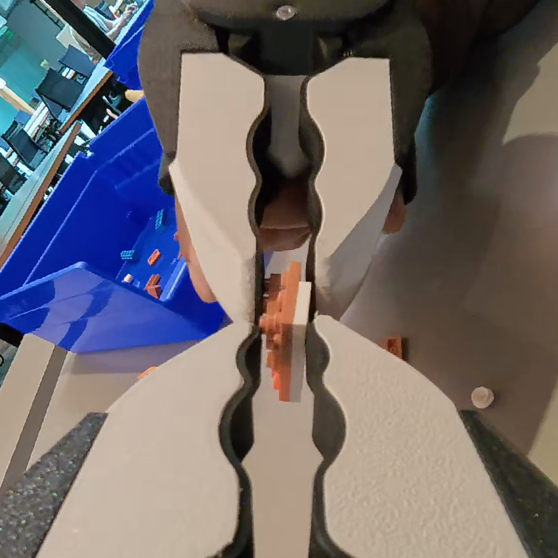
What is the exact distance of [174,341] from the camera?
40.7 centimetres

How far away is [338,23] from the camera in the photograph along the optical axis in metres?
0.186

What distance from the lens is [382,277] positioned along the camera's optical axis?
28.3 centimetres

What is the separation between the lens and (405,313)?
25.3 cm

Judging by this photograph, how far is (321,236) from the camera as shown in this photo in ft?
0.496

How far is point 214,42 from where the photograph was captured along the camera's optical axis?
0.186m

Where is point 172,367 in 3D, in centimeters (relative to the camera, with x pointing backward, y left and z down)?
(-10.6, 2.1, 1.9)

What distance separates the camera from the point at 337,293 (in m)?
0.149

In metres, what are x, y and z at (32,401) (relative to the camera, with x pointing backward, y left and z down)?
(-0.578, 0.275, 0.139)

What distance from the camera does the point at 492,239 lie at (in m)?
0.244

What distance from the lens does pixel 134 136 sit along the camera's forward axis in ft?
1.790
